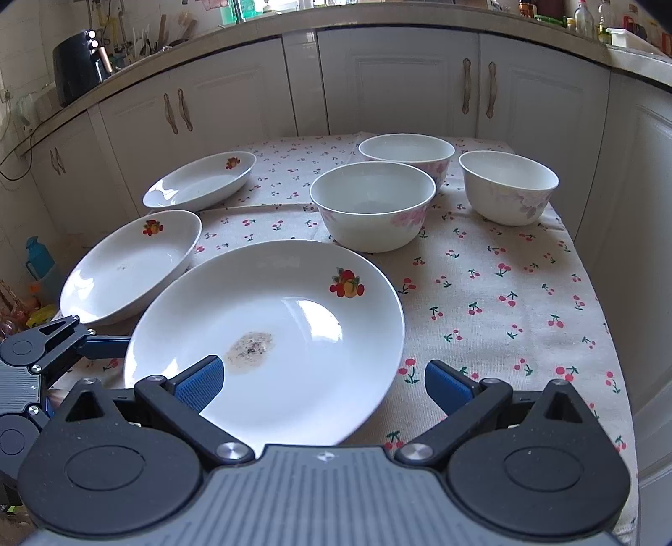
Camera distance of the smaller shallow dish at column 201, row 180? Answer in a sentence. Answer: Relative to the camera, the smaller shallow dish at column 201, row 180 sits at a depth of 0.470 m.
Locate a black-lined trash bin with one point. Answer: This photo doesn't show any black-lined trash bin.
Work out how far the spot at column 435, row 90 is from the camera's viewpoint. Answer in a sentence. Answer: The spot at column 435, row 90 lies at roughly 0.601 m from the camera.
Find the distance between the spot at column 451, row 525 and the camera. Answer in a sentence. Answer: From the lens, the spot at column 451, row 525 is about 0.036 m away.
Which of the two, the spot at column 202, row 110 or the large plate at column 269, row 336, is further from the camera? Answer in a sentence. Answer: Comparing how far the spot at column 202, row 110 and the large plate at column 269, row 336 are from the camera, the farther is the spot at column 202, row 110.
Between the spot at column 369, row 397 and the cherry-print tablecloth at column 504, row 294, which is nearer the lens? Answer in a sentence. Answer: The nearer to the camera, of the cherry-print tablecloth at column 504, row 294 and the spot at column 369, row 397, is the spot at column 369, row 397.
